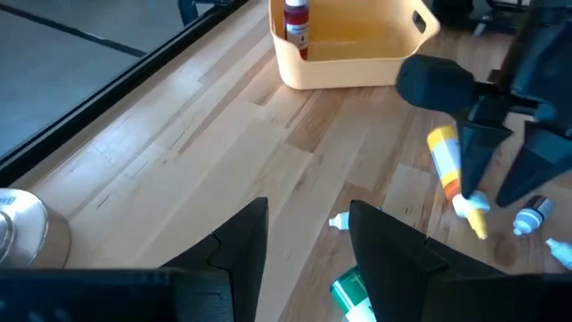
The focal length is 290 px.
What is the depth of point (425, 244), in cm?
7.0
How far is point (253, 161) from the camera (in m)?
0.32
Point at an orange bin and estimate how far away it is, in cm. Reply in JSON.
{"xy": [366, 34], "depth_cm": 45.4}
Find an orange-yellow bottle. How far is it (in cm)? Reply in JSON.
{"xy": [471, 208], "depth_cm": 25.4}
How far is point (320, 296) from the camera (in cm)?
23.3
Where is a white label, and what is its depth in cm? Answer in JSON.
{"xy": [297, 30], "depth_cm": 38.9}
